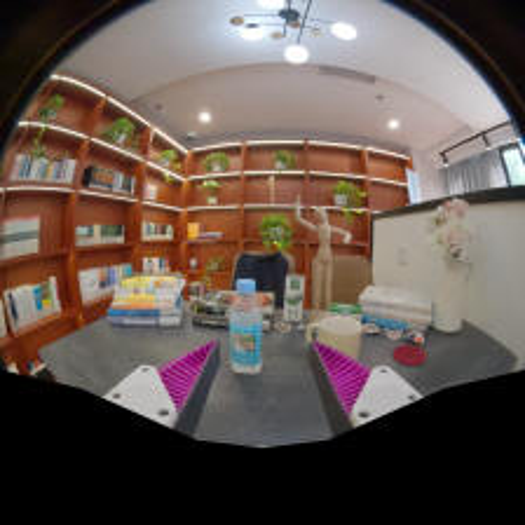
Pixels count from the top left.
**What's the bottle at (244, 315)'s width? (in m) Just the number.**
0.051

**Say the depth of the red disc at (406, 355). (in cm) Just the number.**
32.9

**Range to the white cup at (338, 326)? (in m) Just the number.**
0.374

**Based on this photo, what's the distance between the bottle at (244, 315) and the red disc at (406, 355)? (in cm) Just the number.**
36.5

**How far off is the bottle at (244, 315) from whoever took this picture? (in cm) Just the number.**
32.6

